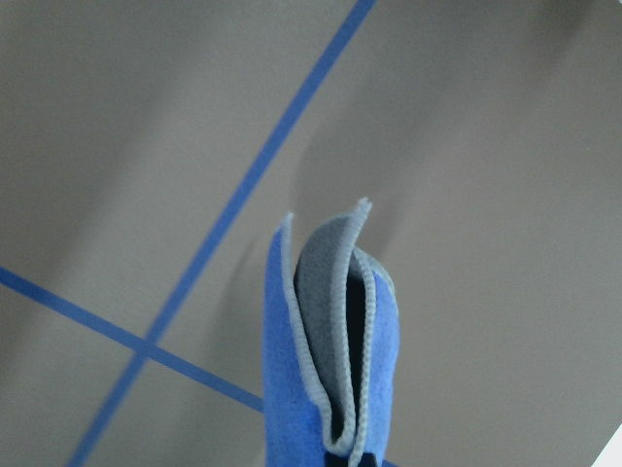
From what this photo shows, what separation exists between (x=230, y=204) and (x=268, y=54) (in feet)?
0.335

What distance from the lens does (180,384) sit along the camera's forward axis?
32.6 cm

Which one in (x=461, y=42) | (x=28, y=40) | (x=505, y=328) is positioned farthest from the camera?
(x=505, y=328)

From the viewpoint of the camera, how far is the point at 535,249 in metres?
0.359

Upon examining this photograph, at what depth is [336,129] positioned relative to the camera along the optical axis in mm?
312

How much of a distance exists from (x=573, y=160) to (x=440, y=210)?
11.6 centimetres

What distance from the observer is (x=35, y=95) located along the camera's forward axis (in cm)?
27.5

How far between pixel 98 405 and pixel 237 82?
0.245 metres

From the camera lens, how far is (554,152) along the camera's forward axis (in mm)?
346

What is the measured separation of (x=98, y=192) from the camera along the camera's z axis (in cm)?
29.2

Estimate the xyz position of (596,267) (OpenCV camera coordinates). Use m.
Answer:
(0.236, 0.029, 0.373)

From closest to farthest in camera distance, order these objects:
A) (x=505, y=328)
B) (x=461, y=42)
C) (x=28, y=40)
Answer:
1. (x=28, y=40)
2. (x=461, y=42)
3. (x=505, y=328)

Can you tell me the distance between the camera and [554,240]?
361mm

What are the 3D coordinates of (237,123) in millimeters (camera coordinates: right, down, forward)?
(-50, -73, 300)

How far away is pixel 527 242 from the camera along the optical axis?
357 millimetres

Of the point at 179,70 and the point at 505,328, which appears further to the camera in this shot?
the point at 505,328

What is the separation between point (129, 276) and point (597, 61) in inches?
14.81

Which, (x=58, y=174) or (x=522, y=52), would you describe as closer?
(x=58, y=174)

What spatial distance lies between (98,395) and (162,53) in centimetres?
23.7

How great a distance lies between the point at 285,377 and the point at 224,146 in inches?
6.58

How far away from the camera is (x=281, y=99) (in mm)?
302

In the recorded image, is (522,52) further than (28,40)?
Yes

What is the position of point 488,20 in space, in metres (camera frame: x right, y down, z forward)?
(0.124, -0.149, 0.317)
